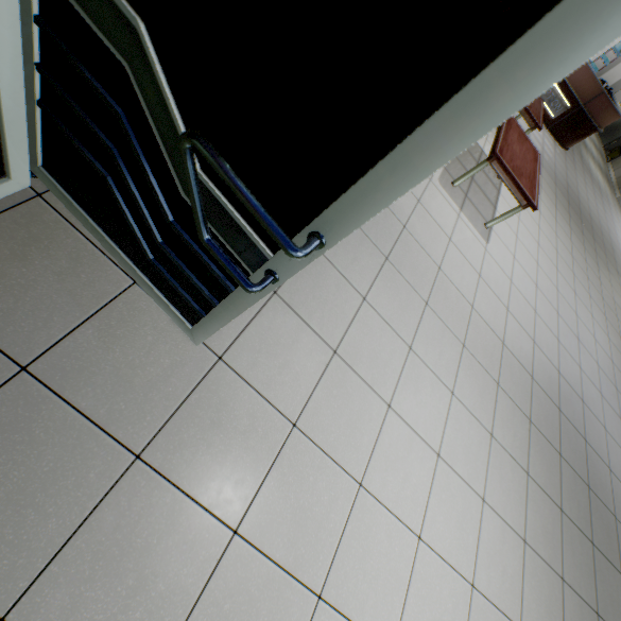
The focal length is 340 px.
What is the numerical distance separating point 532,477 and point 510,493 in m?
0.41

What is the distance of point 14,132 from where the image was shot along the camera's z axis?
1075 mm

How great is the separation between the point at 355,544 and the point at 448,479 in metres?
0.86

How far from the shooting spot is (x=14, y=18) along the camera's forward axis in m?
0.81

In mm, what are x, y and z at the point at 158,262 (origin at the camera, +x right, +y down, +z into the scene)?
(-585, -186, 1293)

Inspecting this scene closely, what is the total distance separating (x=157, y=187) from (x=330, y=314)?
1289mm

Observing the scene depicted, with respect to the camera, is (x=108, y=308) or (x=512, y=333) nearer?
(x=108, y=308)

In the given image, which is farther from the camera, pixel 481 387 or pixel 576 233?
pixel 576 233

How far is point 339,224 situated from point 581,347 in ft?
17.0

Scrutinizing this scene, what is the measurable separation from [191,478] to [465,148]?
1.43 metres

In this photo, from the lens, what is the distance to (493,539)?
229cm

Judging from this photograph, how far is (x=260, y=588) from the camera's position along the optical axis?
139 cm

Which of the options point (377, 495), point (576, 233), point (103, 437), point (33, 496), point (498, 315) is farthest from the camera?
point (576, 233)

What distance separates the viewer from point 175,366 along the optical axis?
146 centimetres

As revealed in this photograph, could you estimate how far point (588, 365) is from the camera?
14.6 feet

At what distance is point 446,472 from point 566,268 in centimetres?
475

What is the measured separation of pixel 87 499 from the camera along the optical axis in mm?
1160

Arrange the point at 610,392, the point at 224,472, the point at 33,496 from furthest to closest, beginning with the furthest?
the point at 610,392, the point at 224,472, the point at 33,496

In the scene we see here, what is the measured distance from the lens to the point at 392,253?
2.70 metres

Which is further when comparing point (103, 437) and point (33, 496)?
point (103, 437)

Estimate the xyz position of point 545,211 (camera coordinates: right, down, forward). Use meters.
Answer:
(3.97, -1.68, 5.76)

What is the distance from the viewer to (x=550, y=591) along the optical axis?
2.47 metres

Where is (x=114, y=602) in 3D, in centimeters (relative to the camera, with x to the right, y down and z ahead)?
(-64, 94, 112)
